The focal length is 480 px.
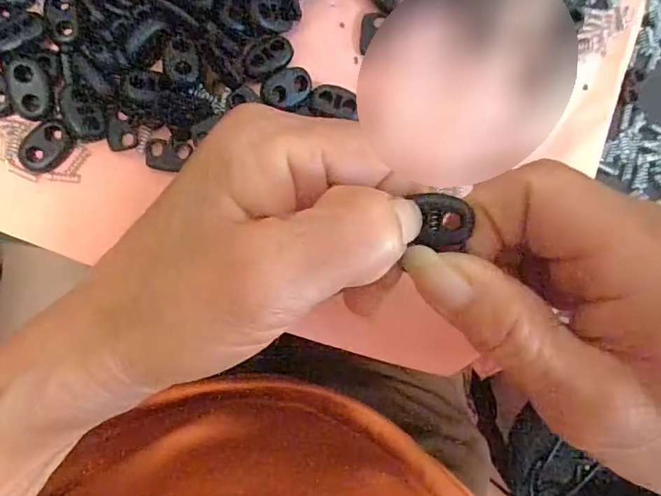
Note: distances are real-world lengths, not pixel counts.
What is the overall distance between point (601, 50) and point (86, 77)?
22.1 cm

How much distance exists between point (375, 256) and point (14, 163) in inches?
5.68

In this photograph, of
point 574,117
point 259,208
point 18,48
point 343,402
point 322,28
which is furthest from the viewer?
point 343,402

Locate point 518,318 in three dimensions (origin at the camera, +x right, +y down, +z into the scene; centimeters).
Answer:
(4.9, 1.9, 13.2)

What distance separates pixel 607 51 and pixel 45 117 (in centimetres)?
24.1

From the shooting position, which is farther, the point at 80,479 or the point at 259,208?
the point at 80,479

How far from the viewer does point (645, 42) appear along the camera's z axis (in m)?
0.234

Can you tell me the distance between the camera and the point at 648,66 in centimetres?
23.6

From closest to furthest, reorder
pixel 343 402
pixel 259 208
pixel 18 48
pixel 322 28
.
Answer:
pixel 259 208 < pixel 18 48 < pixel 322 28 < pixel 343 402

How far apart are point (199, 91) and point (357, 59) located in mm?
69

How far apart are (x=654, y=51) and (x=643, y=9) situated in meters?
0.020

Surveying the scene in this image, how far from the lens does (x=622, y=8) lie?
22.9cm

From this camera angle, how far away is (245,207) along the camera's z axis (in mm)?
120

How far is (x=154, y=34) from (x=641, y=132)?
214mm

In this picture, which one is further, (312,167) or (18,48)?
(18,48)

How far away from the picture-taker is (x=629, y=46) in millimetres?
229

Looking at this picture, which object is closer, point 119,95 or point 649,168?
point 119,95

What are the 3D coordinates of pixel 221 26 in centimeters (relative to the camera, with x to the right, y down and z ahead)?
(-4.2, -8.5, 18.3)

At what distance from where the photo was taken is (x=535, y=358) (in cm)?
13.1

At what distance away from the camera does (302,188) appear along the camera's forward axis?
0.127 meters

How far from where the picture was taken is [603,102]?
225 mm

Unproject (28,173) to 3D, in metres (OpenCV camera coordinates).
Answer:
(-0.113, -0.028, 0.173)

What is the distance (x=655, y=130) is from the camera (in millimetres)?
232
